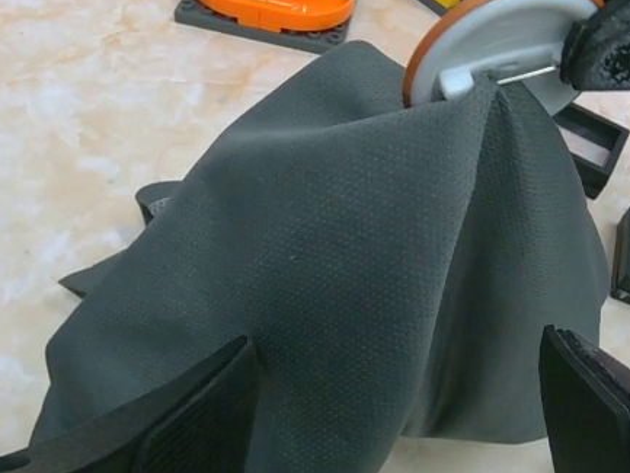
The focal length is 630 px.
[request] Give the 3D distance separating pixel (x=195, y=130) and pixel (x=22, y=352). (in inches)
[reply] approximately 7.0 inches
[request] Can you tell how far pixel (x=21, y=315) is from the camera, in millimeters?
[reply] approximately 327 millimeters
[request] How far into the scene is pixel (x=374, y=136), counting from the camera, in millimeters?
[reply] approximately 119 millimeters
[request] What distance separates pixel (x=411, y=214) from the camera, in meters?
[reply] approximately 0.114 meters
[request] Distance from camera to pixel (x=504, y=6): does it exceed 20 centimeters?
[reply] nope
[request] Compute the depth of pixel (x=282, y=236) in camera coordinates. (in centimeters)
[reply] approximately 13.3 centimeters
